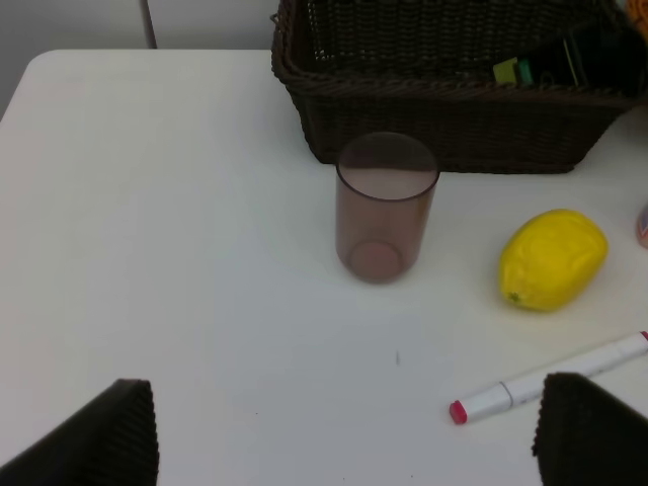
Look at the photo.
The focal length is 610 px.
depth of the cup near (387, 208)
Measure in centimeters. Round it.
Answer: ~38 cm
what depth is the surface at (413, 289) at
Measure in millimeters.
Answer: ~454 mm
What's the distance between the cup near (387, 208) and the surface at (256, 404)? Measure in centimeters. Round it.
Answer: ~15 cm
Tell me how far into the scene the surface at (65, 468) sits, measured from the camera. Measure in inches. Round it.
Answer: ~3 in
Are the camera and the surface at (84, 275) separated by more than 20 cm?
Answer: Yes
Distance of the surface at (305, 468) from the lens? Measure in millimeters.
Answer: ~366 mm
